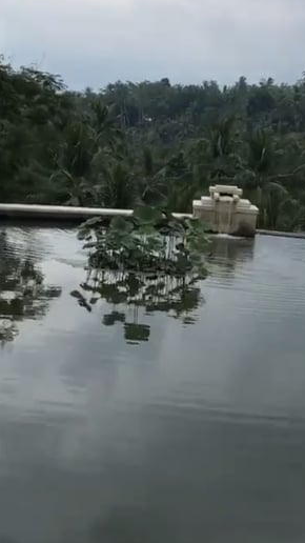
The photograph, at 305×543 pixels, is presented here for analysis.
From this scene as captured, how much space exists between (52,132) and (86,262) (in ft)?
34.5

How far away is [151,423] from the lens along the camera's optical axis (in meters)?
3.95

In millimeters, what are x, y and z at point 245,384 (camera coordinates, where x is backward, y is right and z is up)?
(-4555, 474, -569)

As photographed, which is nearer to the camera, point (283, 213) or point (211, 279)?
point (211, 279)

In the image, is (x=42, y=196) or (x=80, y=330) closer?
(x=80, y=330)

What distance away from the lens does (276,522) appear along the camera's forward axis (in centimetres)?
308

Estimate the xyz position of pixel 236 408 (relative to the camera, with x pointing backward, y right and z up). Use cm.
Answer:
(-418, 39, -63)

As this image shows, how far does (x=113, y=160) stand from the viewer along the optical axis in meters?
21.6

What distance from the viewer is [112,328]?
5664 mm

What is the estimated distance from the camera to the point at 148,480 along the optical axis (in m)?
3.37

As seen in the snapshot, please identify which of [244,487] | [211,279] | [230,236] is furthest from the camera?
[230,236]

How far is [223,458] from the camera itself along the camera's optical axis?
11.7ft

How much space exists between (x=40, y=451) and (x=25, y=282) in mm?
3684

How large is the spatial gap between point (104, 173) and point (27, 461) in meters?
15.5

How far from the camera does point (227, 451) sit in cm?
365

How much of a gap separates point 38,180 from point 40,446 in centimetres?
1376

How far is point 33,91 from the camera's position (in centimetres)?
1667

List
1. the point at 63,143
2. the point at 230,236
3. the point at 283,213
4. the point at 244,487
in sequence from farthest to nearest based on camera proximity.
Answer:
the point at 63,143 → the point at 283,213 → the point at 230,236 → the point at 244,487

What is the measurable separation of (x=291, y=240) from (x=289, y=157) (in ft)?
49.7

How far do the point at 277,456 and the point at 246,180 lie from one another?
20.6m

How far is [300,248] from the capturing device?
1052cm

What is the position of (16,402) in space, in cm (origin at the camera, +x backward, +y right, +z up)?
(-414, -62, -59)

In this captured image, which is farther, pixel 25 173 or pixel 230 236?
pixel 25 173
